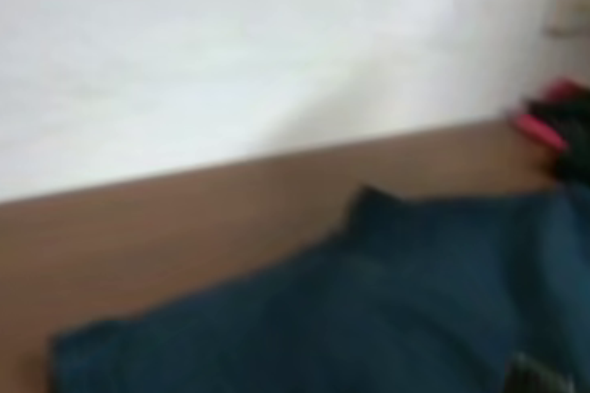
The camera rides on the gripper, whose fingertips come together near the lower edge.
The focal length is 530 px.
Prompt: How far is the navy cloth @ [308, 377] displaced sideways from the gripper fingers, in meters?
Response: right by 0.041 meters

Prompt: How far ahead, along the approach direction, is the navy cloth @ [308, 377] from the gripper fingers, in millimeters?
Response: around 199 millimeters

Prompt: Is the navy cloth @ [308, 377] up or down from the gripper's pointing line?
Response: down

